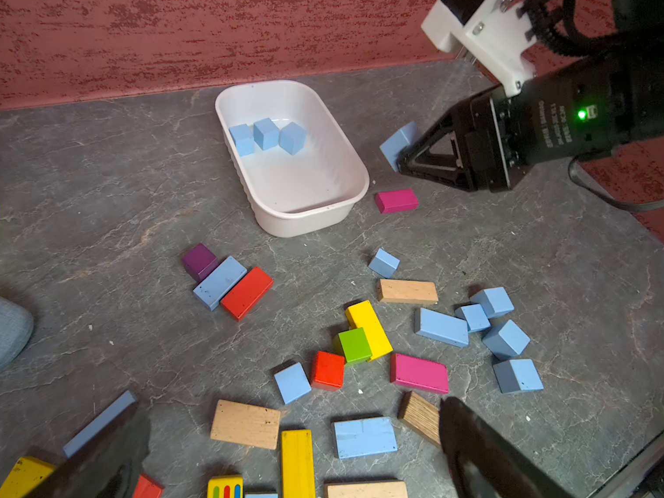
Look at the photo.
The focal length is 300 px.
Looking at the wrist camera feed, what's the up/down separation between the blue-grey block at x=366, y=436 and the gripper's pointing line?
7.8 inches down

Work out how far left or right the blue-grey block at x=366, y=436 is from the claw.
2.8 inches to the right

would 9.9 inches of forward travel leave the gripper short of the blue-grey block at x=366, y=436
Reply YES or NO.
NO

Measure the sideways offset of the white tub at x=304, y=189 from the jaws.
0.7 inches to the right

What distance separates the purple cube from the camera?
Around 13.4 inches

Is the robot's tool lined up with the purple cube, allowing 2 inches of error? Reply YES or NO.
NO

